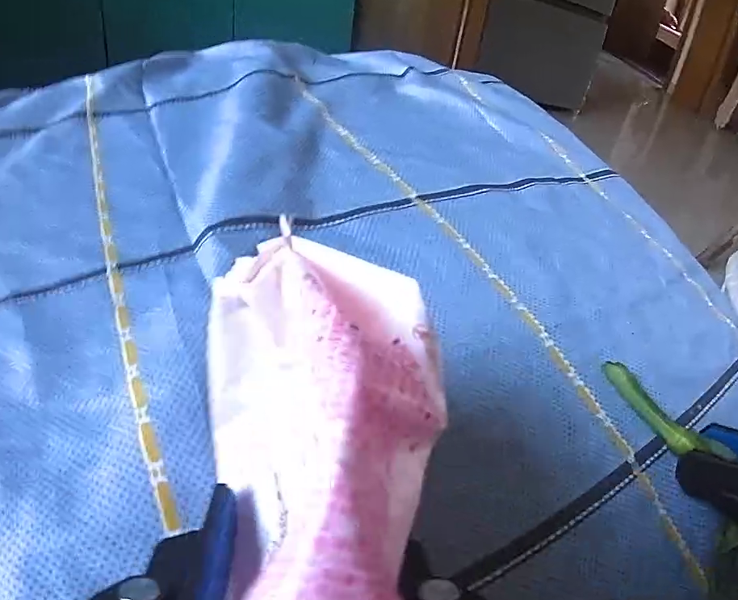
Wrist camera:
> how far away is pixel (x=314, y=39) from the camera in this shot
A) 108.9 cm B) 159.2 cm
B
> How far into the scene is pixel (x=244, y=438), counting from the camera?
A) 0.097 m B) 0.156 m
A
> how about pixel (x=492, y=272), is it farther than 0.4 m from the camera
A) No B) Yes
A
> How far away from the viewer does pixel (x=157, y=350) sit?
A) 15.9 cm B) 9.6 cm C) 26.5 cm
A
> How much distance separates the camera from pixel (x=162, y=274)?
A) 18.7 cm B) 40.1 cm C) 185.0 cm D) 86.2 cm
A
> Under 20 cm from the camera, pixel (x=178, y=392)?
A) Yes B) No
A
